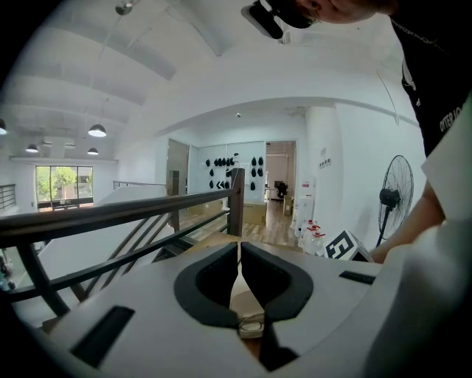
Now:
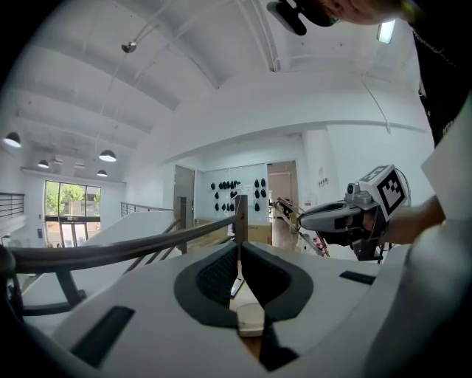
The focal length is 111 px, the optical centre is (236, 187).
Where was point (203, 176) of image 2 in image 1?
[198, 152]
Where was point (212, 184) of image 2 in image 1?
[207, 160]
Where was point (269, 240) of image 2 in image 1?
[263, 220]
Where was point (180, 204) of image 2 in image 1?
[172, 178]
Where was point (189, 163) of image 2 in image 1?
[184, 137]
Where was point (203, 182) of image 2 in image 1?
[197, 158]
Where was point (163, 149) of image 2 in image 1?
[156, 121]
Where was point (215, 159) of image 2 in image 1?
[212, 134]
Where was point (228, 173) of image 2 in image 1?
[224, 150]
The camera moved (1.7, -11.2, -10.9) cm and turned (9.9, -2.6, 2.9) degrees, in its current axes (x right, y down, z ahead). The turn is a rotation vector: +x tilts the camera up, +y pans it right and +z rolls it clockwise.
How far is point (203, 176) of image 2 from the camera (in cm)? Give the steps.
In image 1: (198, 152)
Lens distortion: small
Without the rotation = (198, 152) rotated by (-9.9, 2.6, -2.9) degrees = (204, 174)
Disparity in y = 174 - 176 = -2 px, too small to triangulate
Depth by eye ≈ 425.5 cm
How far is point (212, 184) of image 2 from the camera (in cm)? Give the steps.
In image 1: (207, 160)
Lens distortion: small
Without the rotation = (207, 160) rotated by (-9.9, 2.6, -2.9) degrees = (212, 181)
Disparity in y = 181 - 184 = -3 px, too small to triangulate
Depth by eye ≈ 403.6 cm
